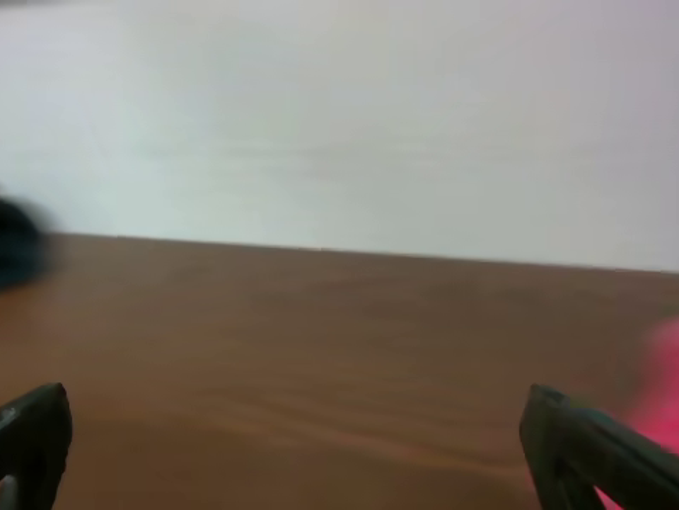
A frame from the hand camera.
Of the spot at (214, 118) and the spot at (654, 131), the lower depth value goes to the spot at (654, 131).
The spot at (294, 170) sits sixty-two centimetres from the camera.
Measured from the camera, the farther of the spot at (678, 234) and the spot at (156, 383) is the spot at (678, 234).
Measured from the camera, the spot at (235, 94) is sixty centimetres away.
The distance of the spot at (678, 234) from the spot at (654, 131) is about twelve centimetres.
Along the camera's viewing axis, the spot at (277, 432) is thirty-five centimetres out.
